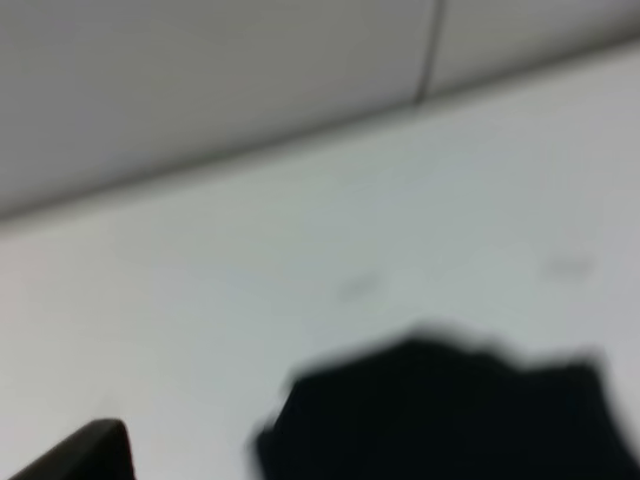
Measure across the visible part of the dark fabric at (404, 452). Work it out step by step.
True size ≈ 19.1 cm
Edge pixels: (258, 452), (627, 452)
Apparent size = 627 − 258 = 369 px
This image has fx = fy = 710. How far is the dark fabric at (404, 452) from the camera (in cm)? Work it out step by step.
Distance = focal length × true size / apparent size = 710 × 19.1 / 369 = 36.8 cm
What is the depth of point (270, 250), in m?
0.429
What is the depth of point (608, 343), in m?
0.427
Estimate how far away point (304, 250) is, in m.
0.432
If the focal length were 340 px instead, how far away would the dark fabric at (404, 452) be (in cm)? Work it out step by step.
Distance = focal length × true size / apparent size = 340 × 19.1 / 369 = 17.6 cm
